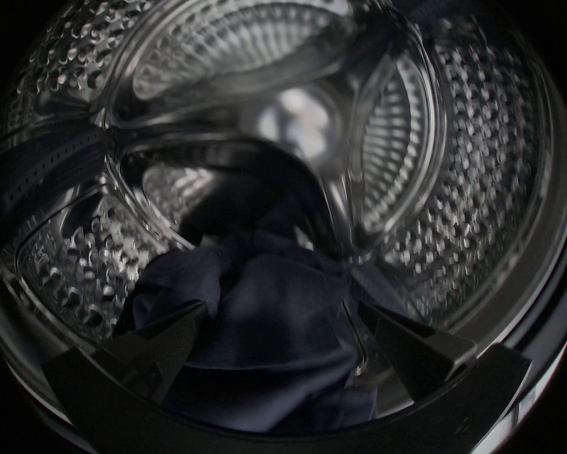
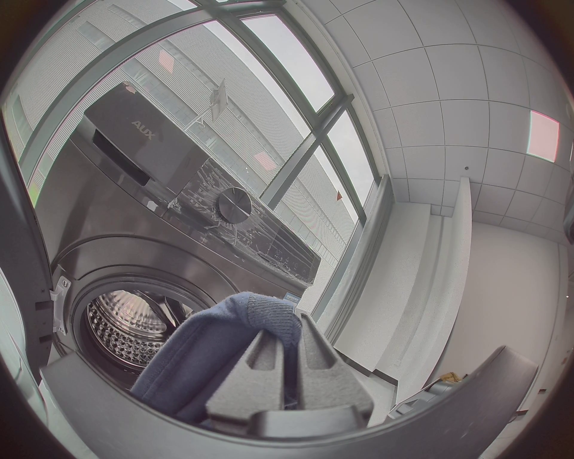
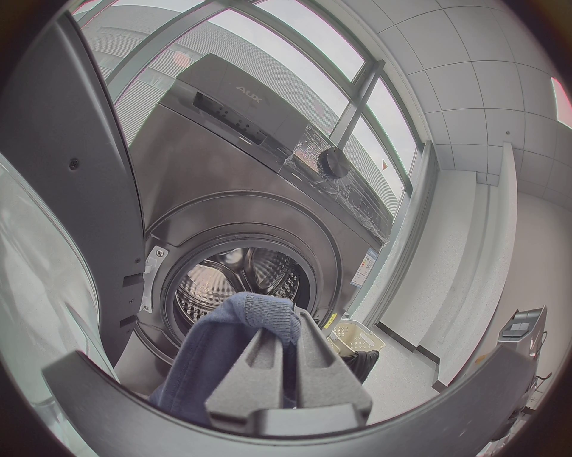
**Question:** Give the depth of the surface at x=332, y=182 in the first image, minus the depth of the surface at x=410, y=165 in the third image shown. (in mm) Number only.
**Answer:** -1675

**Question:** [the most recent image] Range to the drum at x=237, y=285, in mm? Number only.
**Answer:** 556

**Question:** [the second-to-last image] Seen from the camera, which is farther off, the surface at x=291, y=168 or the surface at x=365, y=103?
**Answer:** surface at x=365, y=103

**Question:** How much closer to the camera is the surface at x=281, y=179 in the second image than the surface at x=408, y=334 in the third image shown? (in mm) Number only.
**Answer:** 343

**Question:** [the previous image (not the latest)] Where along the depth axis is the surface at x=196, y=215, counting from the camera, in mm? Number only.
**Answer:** 213

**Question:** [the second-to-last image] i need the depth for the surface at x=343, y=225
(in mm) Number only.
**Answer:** 1968

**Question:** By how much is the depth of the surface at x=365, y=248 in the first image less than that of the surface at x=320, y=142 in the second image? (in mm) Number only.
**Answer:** 1017

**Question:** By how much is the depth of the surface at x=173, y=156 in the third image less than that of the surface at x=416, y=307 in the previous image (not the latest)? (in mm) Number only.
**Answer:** 1412

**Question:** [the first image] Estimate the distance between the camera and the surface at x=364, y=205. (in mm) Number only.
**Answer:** 205

